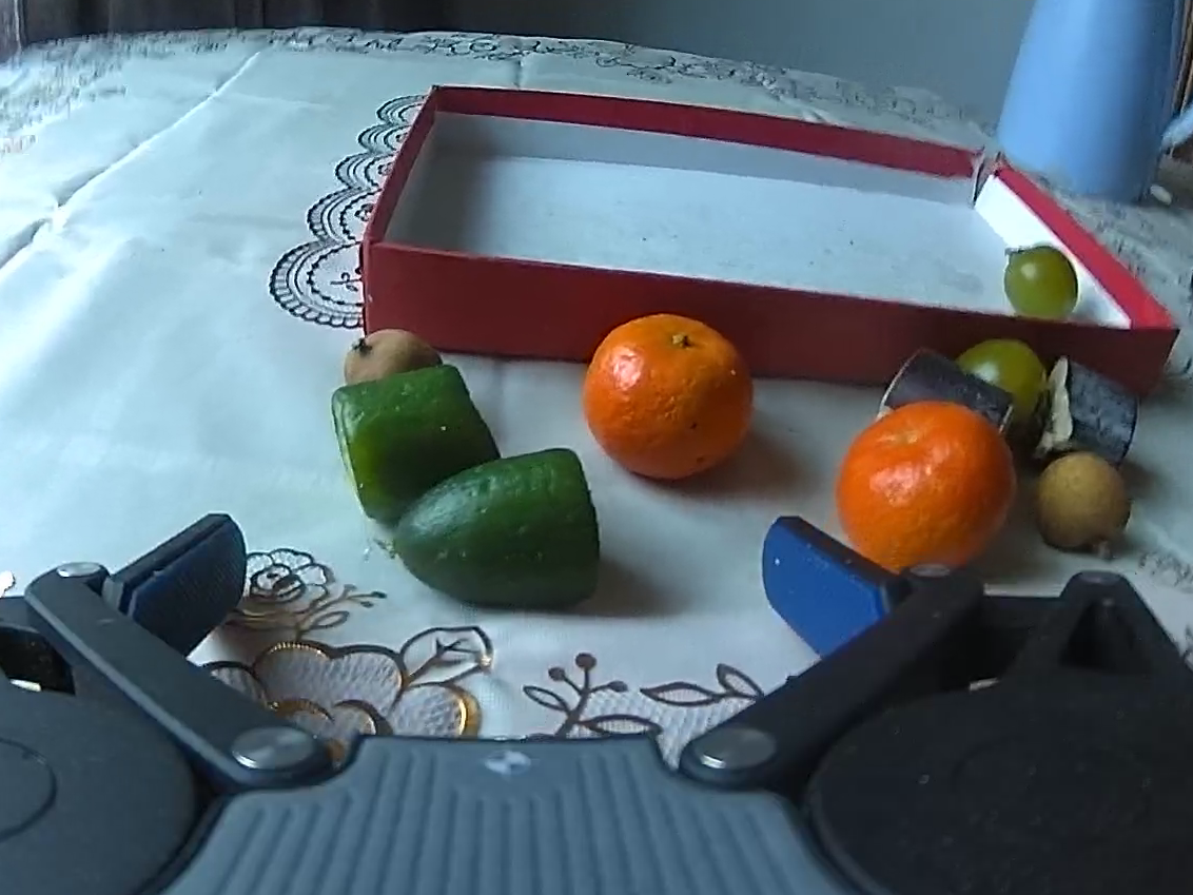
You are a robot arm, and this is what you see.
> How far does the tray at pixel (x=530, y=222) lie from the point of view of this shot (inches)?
12.7
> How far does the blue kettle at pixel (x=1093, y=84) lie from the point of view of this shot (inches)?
18.5
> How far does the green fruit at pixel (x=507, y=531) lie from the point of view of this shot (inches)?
5.8
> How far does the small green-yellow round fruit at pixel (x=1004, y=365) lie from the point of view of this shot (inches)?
8.2
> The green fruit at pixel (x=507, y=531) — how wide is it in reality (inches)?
1.6
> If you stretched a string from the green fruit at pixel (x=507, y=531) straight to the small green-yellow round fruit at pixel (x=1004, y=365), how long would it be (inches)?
6.6
